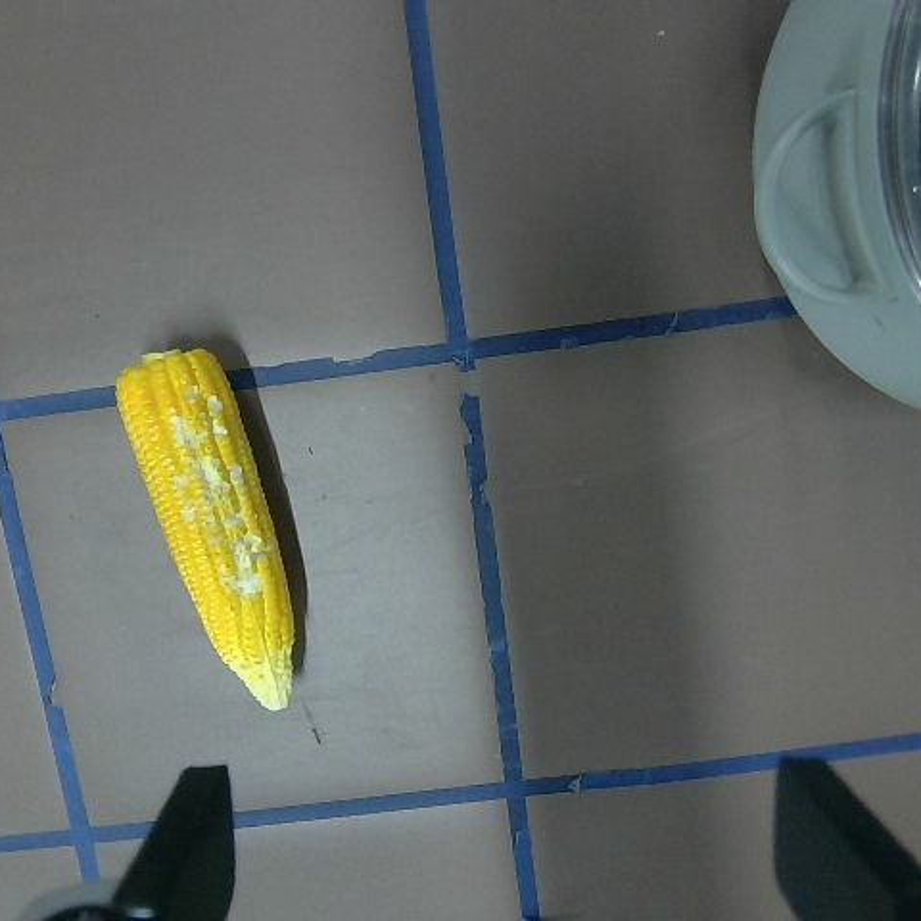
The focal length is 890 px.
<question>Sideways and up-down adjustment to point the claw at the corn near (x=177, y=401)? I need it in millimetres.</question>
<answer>Left: 125 mm, up: 58 mm</answer>
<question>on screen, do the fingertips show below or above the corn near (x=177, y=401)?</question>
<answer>Below</answer>
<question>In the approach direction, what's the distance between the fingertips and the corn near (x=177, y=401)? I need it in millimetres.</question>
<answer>243 mm</answer>
